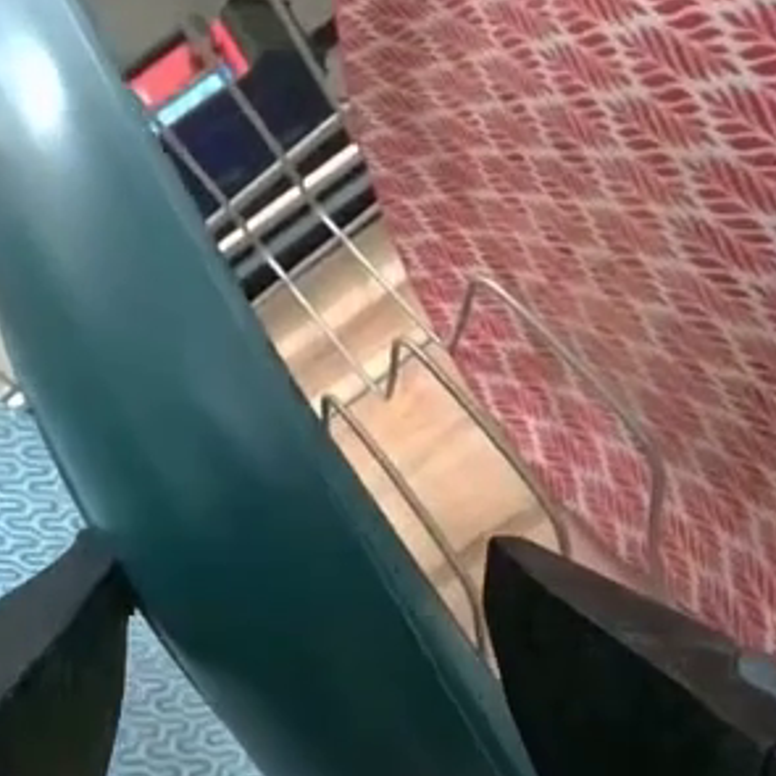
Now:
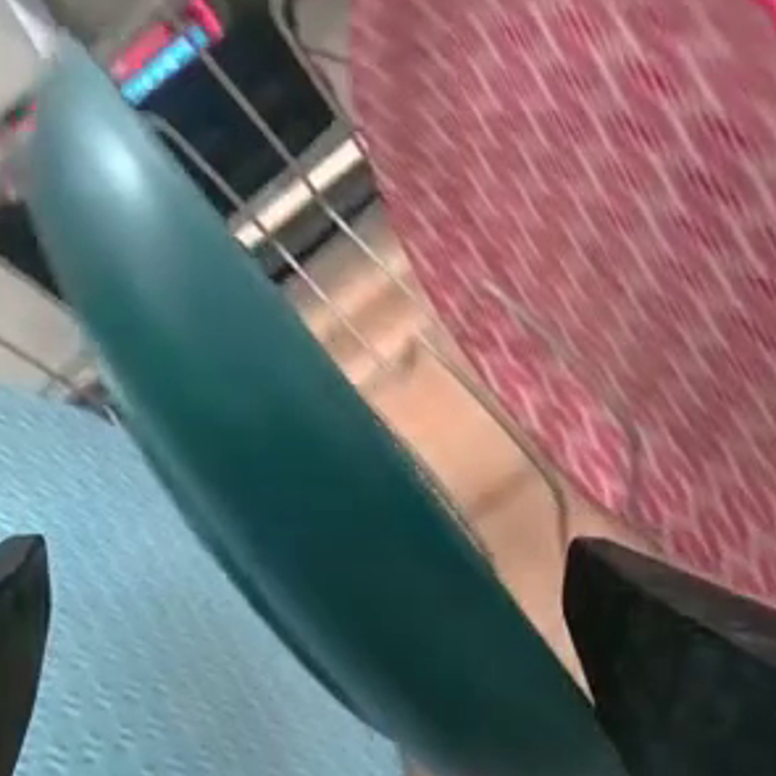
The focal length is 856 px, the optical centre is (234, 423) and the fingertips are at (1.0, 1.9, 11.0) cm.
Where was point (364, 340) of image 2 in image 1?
[350, 356]
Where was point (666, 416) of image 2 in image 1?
[698, 460]
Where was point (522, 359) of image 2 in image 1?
[527, 380]
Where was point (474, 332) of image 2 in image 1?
[473, 346]
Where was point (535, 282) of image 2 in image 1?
[547, 287]
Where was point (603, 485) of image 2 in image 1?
[617, 529]
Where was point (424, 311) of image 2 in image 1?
[420, 324]
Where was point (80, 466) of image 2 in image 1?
[10, 473]
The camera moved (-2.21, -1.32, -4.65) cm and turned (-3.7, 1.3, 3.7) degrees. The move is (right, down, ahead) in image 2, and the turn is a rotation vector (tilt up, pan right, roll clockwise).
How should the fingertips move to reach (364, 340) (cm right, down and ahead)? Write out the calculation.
Same point in image 1: (350, 356)
Lens distortion: small
Without the rotation = (350, 356) rotated by (3.7, -1.3, -3.7) degrees = (325, 294)
Shift in y = 294 − 340 = -46 px
Pixels from centre = 294 − 423 = -129 px
Depth = (focal length × move down − pixels from centre × move ahead) ÷ shift = (856 × (-1.32) − (-129) × (-4.65)) ÷ (-46) = (-1129.92 − 599.85) ÷ (-46) = -1729.77 ÷ (-46) = 37.6 cm
Right of the camera = (x − centre x) × depth ÷ focal length = (364 − 234) × 37.6 ÷ 856 = 5.7 cm
Down from the camera = (y − centre y) × depth ÷ focal length = (340 − 423) × 37.6 ÷ 856 = -3.6 cm
Offset = (right, down, depth) − fingertips = (5.7, -3.6, 37.6) − (1.0, 1.9, 11.0) = (4.7, -5.5, 26.6) cm
Would the fingertips close on that exact spot? no
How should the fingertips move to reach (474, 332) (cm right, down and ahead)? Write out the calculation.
Same point in image 1: (473, 346)
Lens distortion: small
Without the rotation = (473, 346) rotated by (3.7, -1.3, -3.7) degrees = (447, 276)
Shift in y = 276 − 332 = -56 px
Pixels from centre = 276 − 423 = -147 px
Depth = (focal length × move down − pixels from centre × move ahead) ÷ shift = (856 × (-1.32) − (-147) × (-4.65)) ÷ (-56) = (-1129.92 − 683.55) ÷ (-56) = -1813.47 ÷ (-56) = 32.4 cm
Right of the camera = (x − centre x) × depth ÷ focal length = (474 − 234) × 32.4 ÷ 856 = 9.1 cm
Down from the camera = (y − centre y) × depth ÷ focal length = (332 − 423) × 32.4 ÷ 856 = -3.4 cm
Offset = (right, down, depth) − fingertips = (9.1, -3.4, 32.4) − (1.0, 1.9, 11.0) = (8.1, -5.3, 21.4) cm
Would the fingertips close on that exact spot? no
